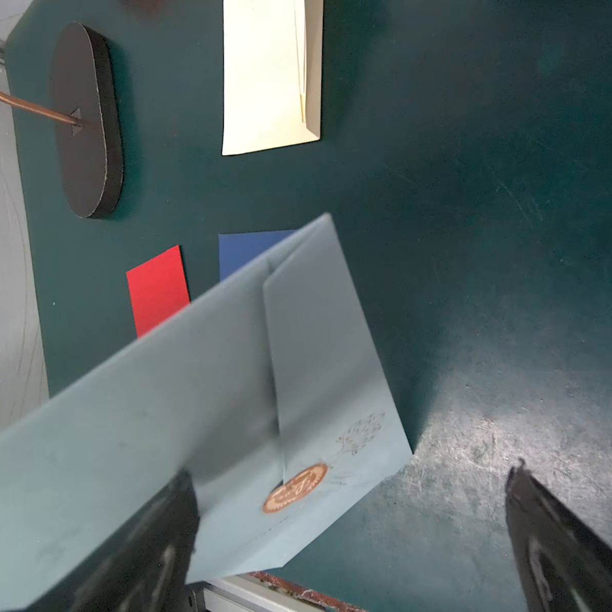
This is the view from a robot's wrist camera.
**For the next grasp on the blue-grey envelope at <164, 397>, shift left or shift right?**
Easy: left.

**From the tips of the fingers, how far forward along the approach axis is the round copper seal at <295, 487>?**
I'd say 4.0 centimetres.

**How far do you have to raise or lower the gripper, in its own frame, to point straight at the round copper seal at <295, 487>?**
The gripper should go 5.1 centimetres down.

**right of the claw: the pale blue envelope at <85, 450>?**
No

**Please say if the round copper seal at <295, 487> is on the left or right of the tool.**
Left, as far as I can tell.

